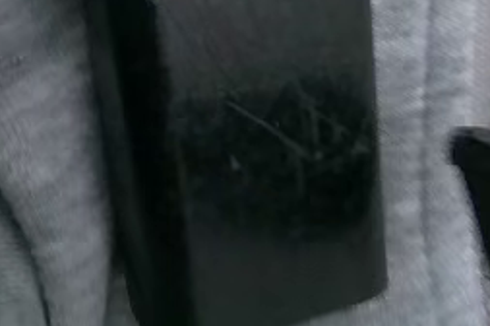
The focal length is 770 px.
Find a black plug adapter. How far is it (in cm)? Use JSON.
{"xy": [229, 47], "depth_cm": 9.1}
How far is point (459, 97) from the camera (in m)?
0.116
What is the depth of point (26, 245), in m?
0.096
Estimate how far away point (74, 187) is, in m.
0.097
